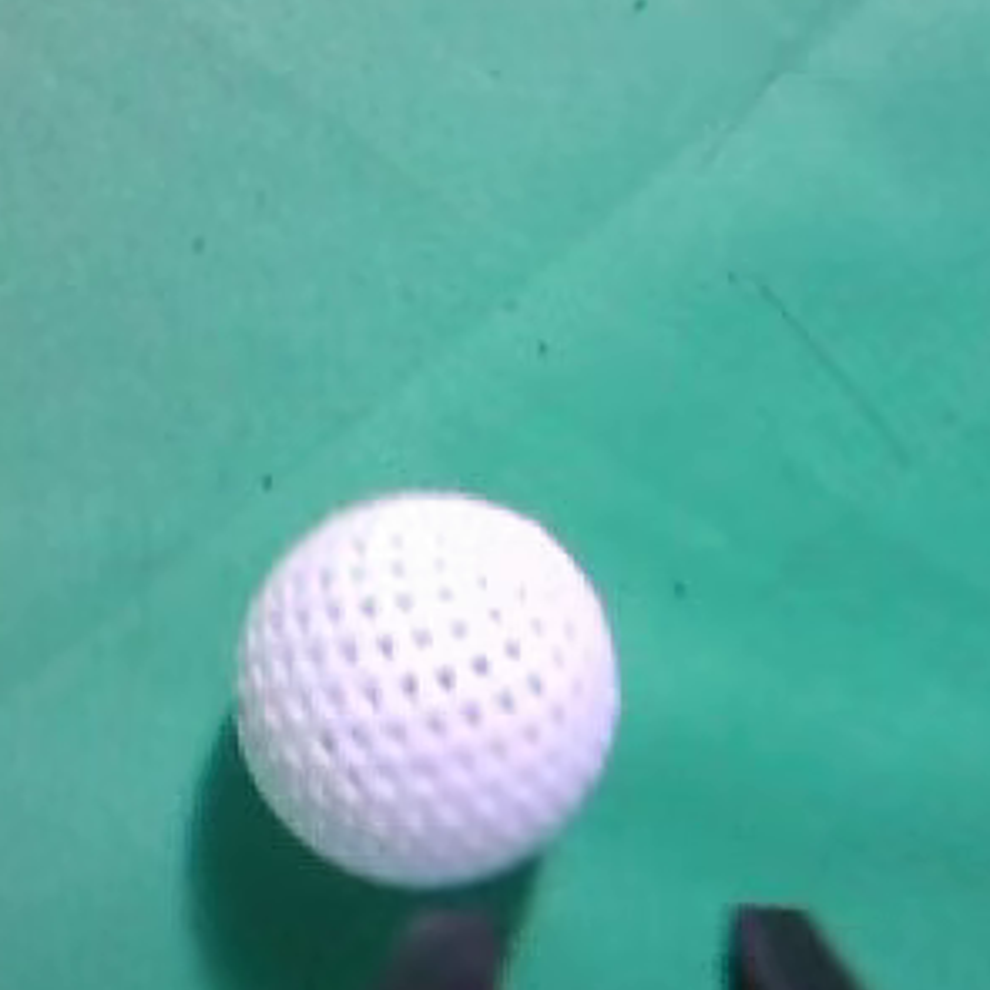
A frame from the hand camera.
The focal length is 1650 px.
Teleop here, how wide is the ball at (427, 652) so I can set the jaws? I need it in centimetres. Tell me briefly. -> To fit around the ball at (427, 652), the fingers should spread 3.7 centimetres.
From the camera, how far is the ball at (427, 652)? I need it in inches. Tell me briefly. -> Seen from the camera, the ball at (427, 652) lies at a depth of 6.0 inches.
